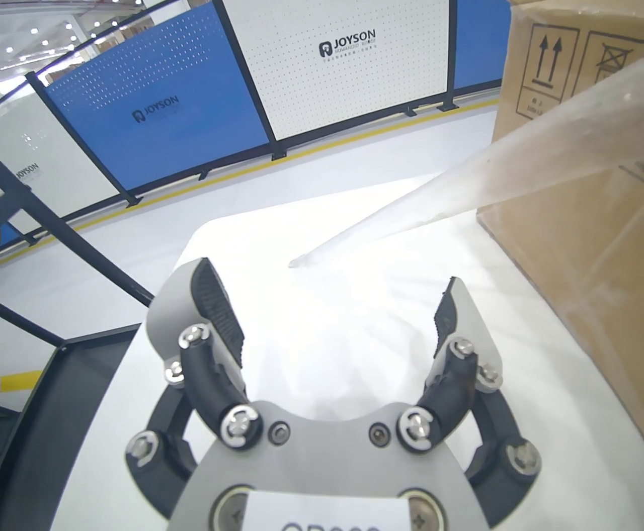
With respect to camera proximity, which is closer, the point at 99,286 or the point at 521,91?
the point at 521,91

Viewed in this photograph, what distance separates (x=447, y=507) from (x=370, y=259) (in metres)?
0.20

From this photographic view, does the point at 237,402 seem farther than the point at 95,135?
No

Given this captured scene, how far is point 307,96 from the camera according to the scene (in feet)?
5.96

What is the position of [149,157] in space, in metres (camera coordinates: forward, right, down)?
(1.955, -1.509, -0.920)

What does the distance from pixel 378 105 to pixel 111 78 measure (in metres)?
1.97

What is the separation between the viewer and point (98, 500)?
0.493ft

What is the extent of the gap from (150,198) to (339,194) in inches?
98.92

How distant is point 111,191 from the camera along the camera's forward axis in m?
2.10

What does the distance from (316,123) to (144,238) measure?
1.60 meters

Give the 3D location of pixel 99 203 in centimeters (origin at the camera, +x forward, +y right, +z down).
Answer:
(215.8, -216.7, -59.1)

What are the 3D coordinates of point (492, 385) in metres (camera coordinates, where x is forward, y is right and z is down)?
(0.078, 0.055, 0.041)

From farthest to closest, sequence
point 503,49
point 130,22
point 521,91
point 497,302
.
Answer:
point 503,49
point 130,22
point 497,302
point 521,91

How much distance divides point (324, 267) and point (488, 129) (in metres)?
1.91

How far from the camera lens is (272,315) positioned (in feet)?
0.74

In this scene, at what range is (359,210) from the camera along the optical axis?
0.29m

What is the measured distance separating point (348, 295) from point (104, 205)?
9.750 feet

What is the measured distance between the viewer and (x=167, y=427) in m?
0.07

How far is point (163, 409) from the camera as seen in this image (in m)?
0.08

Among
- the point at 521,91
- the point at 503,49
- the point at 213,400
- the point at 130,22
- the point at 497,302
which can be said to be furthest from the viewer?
the point at 503,49

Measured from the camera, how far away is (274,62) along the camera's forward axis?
1.64 meters

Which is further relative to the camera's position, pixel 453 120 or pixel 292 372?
pixel 453 120

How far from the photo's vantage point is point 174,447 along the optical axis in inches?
2.73
